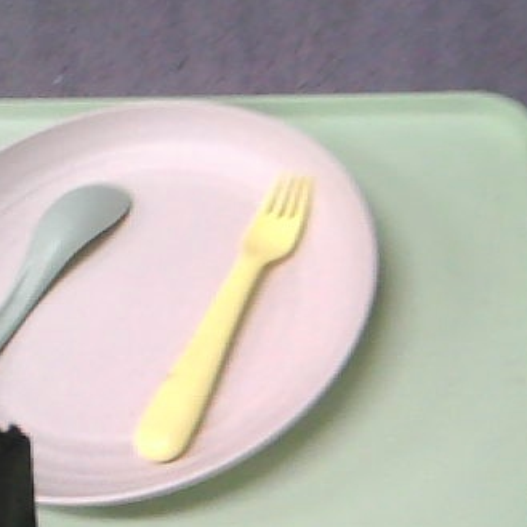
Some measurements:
- How far should you strafe to line up with the cream plate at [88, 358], in centimeters? Digits only. Count left as positive.
= 8.3
- What forward distance along the gripper's axis separates the fingertips from the cream plate, in centimeters? Digits only.
= 21.7
- What forward distance along the gripper's axis separates the fingertips from the pale yellow plastic fork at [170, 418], in centimeters? Digits only.
= 17.6
- In the tool frame, what's the up-or-down component of the offset to the tray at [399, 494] from the tool axis, in centimeters? Digits only. Use signs: + is down.
= 11.5
- Tell me whether the pale yellow plastic fork is left or right of the end effector.
= left
- Operator question: is the tray on the right of the gripper?
= Yes
